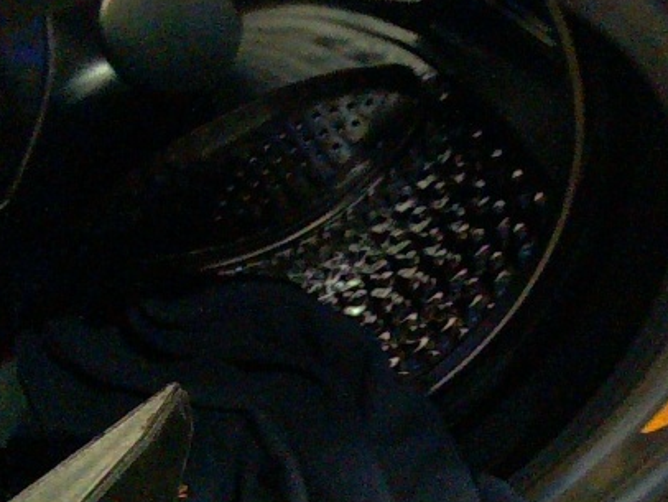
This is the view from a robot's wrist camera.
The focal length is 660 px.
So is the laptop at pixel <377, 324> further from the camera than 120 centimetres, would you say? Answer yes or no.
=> This photo doesn't show any laptop.
Which one is farther, camera-wise: point <662, 79> or the holed drum at pixel <423, 231>? Answer in a sentence.
=> Given point <662, 79> and the holed drum at pixel <423, 231>, the farther one from the lens is the holed drum at pixel <423, 231>.
Camera-to-point <40, 331> range (cm)? Round it. Answer in a sentence.
=> The scene depth at point <40, 331> is 49 centimetres.
